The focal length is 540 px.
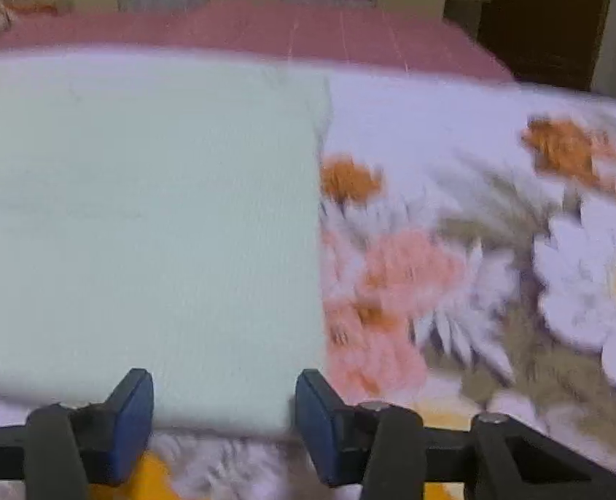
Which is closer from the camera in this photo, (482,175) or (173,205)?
(173,205)

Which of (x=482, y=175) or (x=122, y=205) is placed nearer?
(x=122, y=205)

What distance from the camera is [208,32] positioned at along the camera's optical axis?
4.648ft

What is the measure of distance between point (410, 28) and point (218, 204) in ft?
5.49

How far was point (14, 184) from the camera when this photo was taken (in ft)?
0.69

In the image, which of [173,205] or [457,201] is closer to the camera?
[173,205]

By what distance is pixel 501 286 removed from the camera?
216 mm

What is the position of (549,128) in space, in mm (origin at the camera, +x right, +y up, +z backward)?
(174, 86, -359)

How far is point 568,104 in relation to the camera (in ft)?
1.33

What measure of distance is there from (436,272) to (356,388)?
0.07 m

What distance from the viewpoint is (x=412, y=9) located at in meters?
2.26

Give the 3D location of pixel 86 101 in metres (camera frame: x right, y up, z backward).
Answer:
(-0.114, 0.079, -0.263)

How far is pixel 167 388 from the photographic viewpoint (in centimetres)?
14.2

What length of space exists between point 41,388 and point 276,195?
0.423 feet

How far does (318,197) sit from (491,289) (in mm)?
84

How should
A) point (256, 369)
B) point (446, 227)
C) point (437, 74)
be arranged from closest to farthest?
point (256, 369)
point (446, 227)
point (437, 74)

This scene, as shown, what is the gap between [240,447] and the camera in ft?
0.45

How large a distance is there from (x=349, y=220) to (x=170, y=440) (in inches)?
5.40

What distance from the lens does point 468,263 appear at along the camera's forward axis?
0.23 meters

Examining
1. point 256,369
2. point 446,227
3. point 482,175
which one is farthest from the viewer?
point 482,175

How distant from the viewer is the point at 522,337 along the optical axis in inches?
7.56

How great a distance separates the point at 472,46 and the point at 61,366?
1716 mm

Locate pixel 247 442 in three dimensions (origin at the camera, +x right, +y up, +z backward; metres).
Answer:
(-0.015, -0.051, -0.139)
